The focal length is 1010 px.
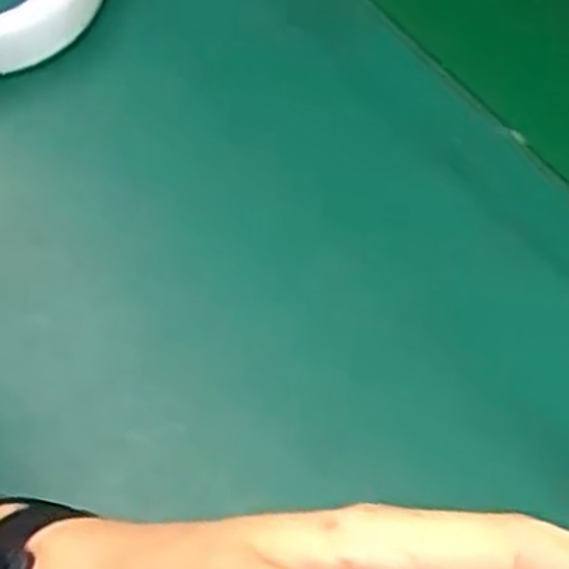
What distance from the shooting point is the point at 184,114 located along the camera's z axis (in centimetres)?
69.0

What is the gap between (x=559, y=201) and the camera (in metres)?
0.607

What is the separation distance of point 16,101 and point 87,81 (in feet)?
0.164

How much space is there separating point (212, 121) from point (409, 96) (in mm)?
134

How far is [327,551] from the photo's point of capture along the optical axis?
0.977ft

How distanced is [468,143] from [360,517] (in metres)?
0.385

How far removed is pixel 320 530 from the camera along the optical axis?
0.302 meters

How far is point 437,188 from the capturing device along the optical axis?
63.4 cm

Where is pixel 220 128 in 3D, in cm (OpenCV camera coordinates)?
(-4.3, -10.5, 68.3)

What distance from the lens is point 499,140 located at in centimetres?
63.4

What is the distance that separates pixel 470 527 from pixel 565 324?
313mm

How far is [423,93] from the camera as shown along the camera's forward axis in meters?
0.661

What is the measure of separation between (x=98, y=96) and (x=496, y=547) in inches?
19.63

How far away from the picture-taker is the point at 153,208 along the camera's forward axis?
66.8 cm

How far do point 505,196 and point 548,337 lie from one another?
94 millimetres

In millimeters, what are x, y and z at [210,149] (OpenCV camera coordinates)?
(-49, -91, 681)

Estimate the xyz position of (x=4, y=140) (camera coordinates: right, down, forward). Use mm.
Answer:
(-187, -97, 689)

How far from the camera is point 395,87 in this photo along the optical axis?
667 millimetres
